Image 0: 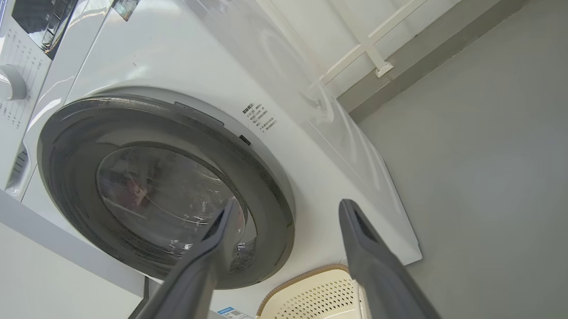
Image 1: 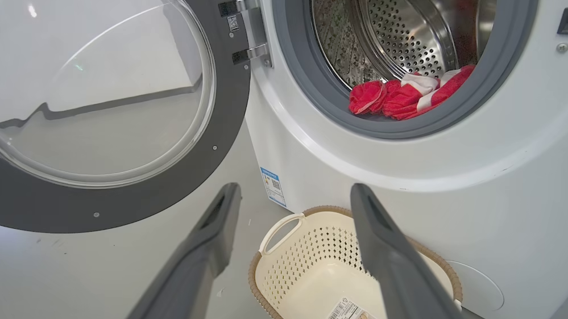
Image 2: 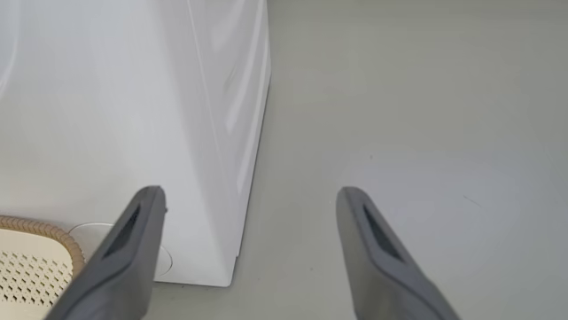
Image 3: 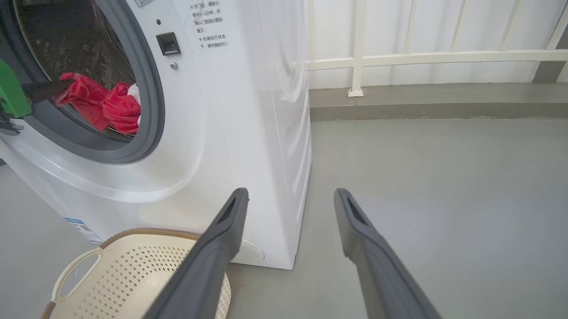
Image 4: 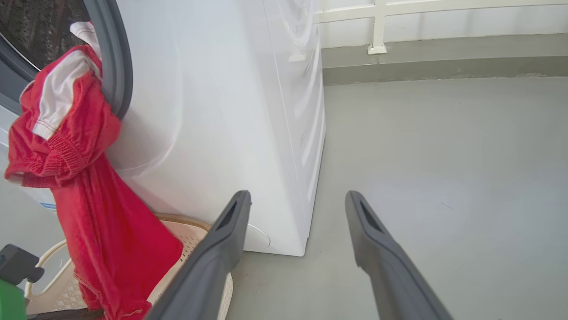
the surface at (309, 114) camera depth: 423 millimetres
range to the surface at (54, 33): 436 millimetres
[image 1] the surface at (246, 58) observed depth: 458 millimetres
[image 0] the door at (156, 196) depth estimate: 572 millimetres
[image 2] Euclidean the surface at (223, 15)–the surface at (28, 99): 166 millimetres
